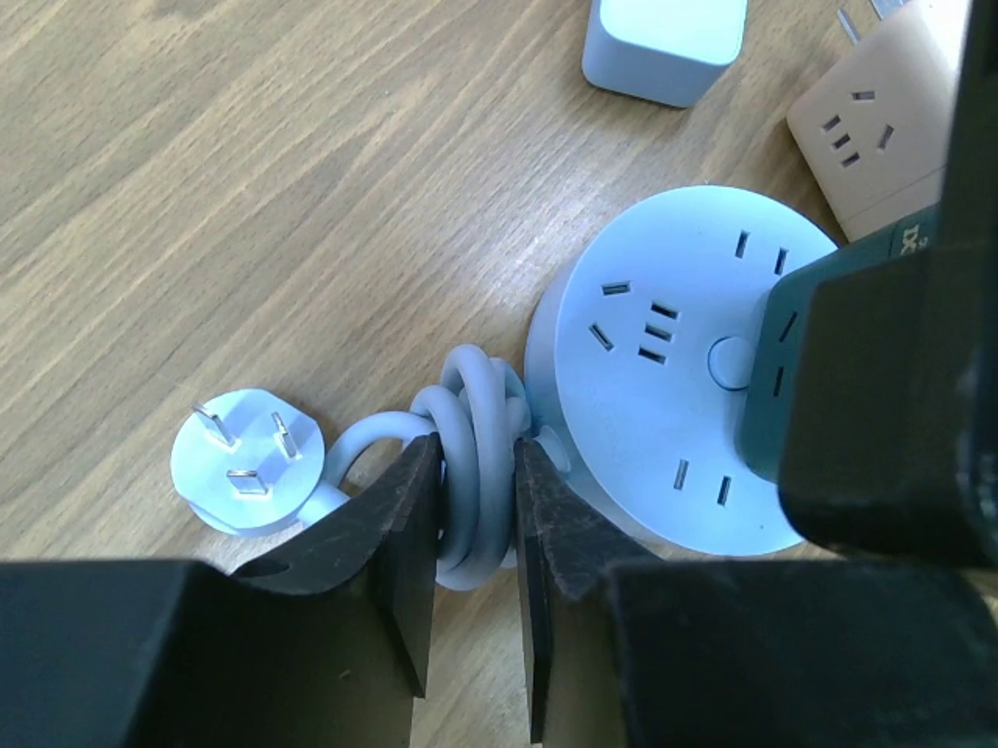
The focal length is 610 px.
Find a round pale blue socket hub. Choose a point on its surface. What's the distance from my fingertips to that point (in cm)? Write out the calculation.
Where the fingertips would meet: pixel (479, 449), depth: about 14.9 cm
Round pale blue socket hub: pixel (643, 342), depth: about 15.6 cm
Forward = object depth - fingertip depth = 15.6 - 14.9 = 0.7 cm
Right of the fingertips: about 4.2 cm
Down from the fingertips: about -2.7 cm
Distance = sqrt(forward^2 + right^2 + down^2) = sqrt(0.7^2 + 4.2^2 + (-2.7)^2) = 5.0 cm
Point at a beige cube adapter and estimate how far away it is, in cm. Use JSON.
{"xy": [870, 125], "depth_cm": 17.4}
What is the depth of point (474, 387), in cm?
13.6
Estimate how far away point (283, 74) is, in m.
0.187
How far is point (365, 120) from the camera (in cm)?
18.9
